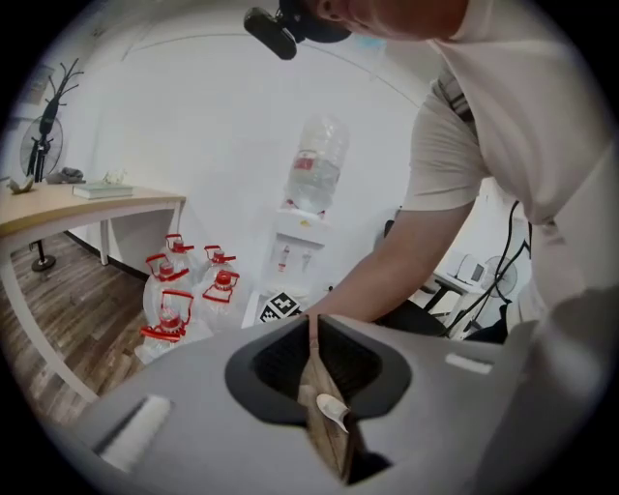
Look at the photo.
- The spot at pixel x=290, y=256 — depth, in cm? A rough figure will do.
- From the viewpoint of this photo, the spot at pixel x=290, y=256 is 72 cm away.
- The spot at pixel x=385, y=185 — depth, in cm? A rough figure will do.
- From the viewpoint of this photo, the spot at pixel x=385, y=185 is 100 cm away.
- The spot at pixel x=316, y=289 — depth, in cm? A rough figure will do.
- From the viewpoint of this photo, the spot at pixel x=316, y=289 is 114 cm away.
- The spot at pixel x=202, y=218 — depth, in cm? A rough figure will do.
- From the viewpoint of this photo, the spot at pixel x=202, y=218 is 81 cm away.
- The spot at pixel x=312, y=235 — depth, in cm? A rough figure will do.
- From the viewpoint of this photo, the spot at pixel x=312, y=235 is 69 cm away.
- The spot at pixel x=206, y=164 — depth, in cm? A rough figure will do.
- From the viewpoint of this photo, the spot at pixel x=206, y=164 is 73 cm away.
